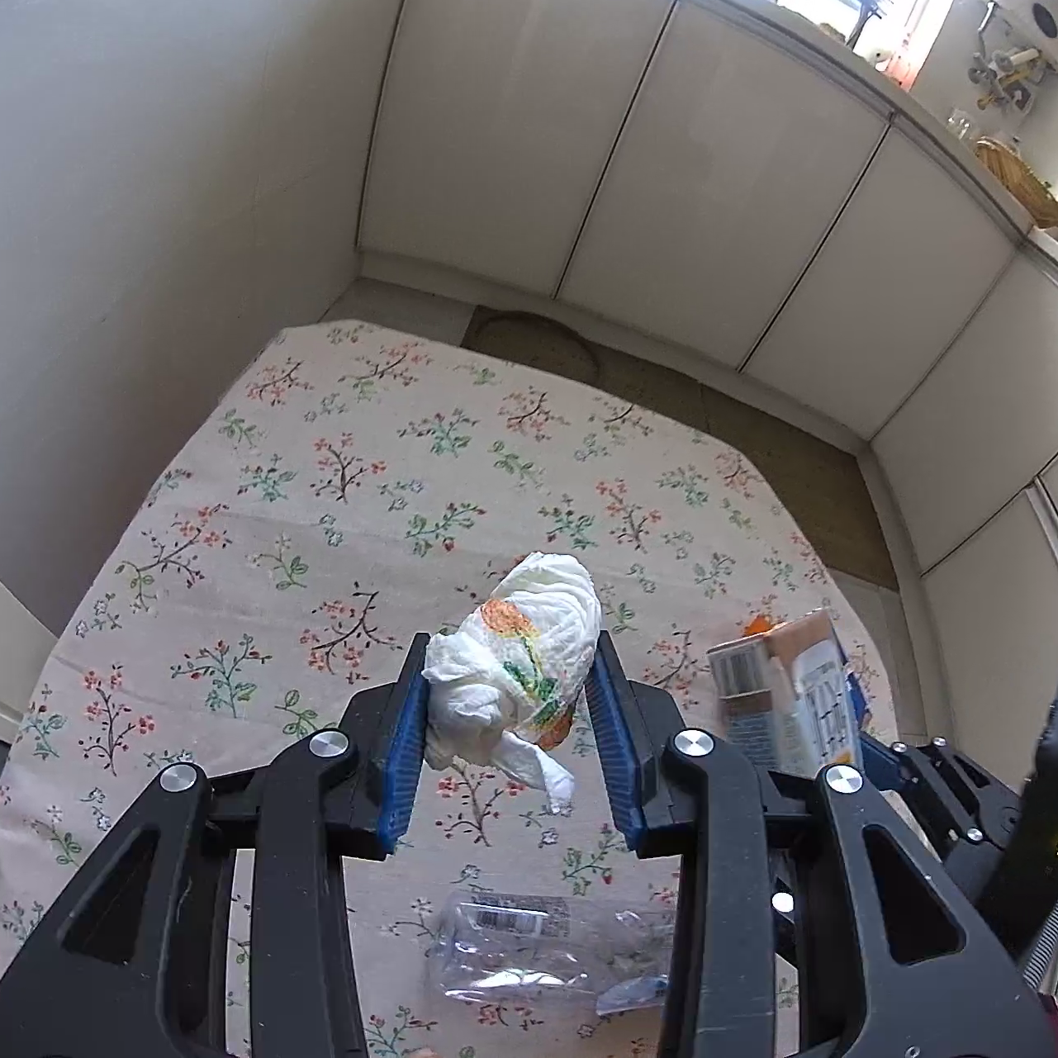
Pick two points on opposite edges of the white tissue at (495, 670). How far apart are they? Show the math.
True span ~ 3.5 cm
Endpoints: (426, 659), (580, 685)
Span in the image = sqrt((580 - 426)**2 + (685 - 659)**2) = 156 px
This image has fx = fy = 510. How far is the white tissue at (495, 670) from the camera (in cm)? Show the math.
Distance from the camera = focal length * true span / span in the image = 510 * 3.5 / 156 = 11.4 cm
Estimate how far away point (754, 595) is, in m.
0.363
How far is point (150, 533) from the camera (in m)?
0.258
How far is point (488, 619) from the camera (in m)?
0.119
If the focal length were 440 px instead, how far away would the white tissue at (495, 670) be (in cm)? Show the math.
Distance from the camera = focal length * true span / span in the image = 440 * 3.5 / 156 = 9.9 cm
